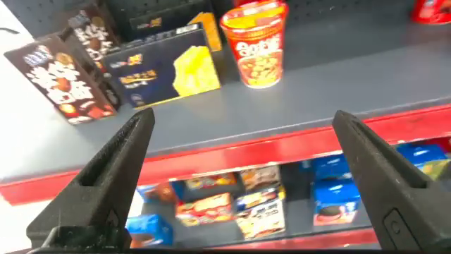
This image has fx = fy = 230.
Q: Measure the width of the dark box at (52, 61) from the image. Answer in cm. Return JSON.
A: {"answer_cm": 9.4}
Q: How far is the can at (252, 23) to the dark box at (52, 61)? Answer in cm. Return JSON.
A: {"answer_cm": 29.1}
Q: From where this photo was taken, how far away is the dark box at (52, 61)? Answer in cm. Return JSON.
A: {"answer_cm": 33.2}
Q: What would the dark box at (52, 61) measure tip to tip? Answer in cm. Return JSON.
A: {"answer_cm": 14.5}
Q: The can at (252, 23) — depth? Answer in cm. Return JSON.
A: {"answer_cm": 30.3}
